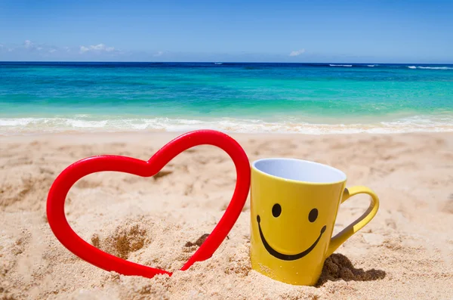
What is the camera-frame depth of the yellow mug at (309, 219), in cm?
30.5
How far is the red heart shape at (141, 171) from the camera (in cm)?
31.6
